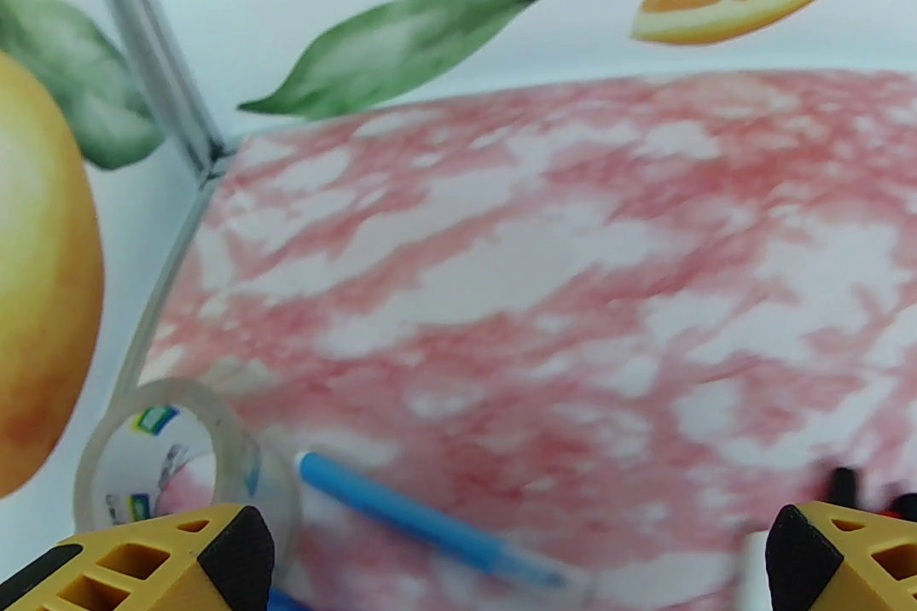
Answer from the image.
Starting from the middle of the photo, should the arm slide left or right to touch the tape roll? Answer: Left.
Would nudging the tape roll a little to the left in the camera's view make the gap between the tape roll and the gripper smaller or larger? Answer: Larger.
